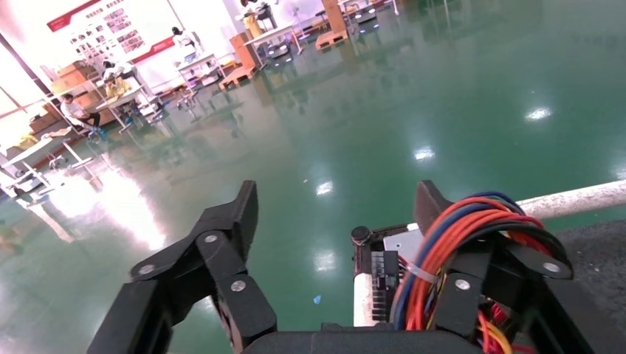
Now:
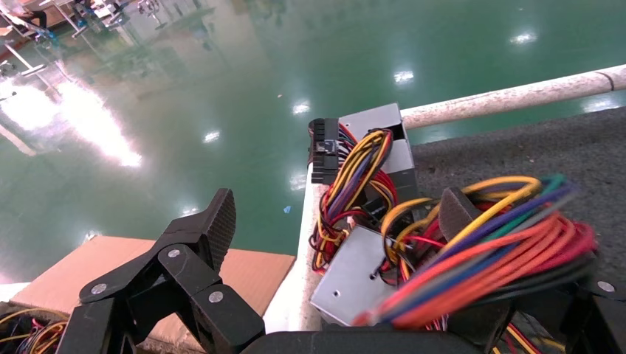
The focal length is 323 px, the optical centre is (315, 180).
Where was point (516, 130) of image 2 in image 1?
[569, 233]
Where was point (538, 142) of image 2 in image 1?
[598, 248]
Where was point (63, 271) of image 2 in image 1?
out of view
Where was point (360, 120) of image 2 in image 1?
[410, 241]
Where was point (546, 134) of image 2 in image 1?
[605, 238]
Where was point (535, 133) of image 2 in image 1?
[592, 236]
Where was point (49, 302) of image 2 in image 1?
out of view
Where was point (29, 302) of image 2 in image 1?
out of view
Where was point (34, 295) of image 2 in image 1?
out of view
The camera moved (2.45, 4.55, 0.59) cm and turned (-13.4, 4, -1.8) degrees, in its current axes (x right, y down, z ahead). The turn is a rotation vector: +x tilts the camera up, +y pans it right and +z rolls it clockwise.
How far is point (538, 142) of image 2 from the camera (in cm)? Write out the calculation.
Same point in image 1: (598, 248)
Lens distortion: small
With the camera's turn undone = (598, 248) rotated by (13.4, -4, 1.8) degrees = (554, 178)
Disparity in y = 178 - 142 = 36 px
Pixels from centre = 178 - 180 = -2 px
Depth = (focal length · move down - pixels from centre · move ahead) / disparity = (323 · 4.55 - (-2) · 0.59) / 36 = (1469.65 - (-1.18)) / 36 = 1470.83 / 36 = 40.9 cm
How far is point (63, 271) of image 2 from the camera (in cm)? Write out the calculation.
Same point in image 1: out of view, so can't triangulate
Depth by eye ≈ 46.4 cm
